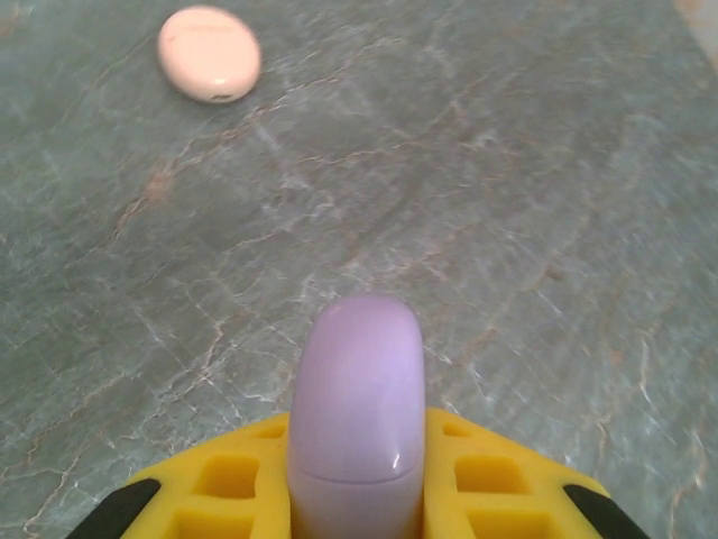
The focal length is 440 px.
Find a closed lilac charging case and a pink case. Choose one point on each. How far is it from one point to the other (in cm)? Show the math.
Closed lilac charging case: pixel (358, 416), depth ≈ 5.8 cm
Pink case: pixel (210, 53), depth ≈ 21.5 cm
Offset in the image plane ≈ 14.4 cm
Depth offset = 21.5 − 5.8 = 15.7 cm
Distance = √(offset in the image plane² + depth offset²) = √(14.4² + 15.7²) = 21.3 cm
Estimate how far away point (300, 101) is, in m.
0.250
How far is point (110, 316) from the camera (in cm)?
18.2
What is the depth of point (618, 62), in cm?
39.0
